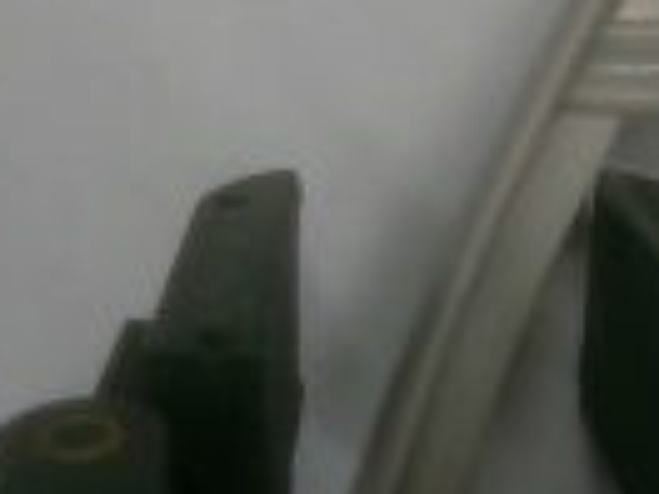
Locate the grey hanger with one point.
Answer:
(466, 336)

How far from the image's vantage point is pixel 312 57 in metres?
0.12

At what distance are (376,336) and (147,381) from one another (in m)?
0.05

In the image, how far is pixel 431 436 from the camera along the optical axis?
0.11 metres

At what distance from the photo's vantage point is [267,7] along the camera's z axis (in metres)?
0.12

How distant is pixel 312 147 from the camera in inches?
4.69

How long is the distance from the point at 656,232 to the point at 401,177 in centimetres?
4.0

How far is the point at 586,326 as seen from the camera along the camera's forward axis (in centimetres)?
10.4

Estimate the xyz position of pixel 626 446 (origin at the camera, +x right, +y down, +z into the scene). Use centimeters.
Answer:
(2.3, 1.5, 8.3)

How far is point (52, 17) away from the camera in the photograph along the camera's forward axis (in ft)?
0.42

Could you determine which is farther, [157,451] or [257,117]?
[257,117]

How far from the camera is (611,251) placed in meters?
0.09

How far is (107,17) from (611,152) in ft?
0.20

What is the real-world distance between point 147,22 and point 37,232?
2.7 centimetres

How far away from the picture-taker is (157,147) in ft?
0.40

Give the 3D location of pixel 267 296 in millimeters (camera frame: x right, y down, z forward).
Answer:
(-4, 3, 78)
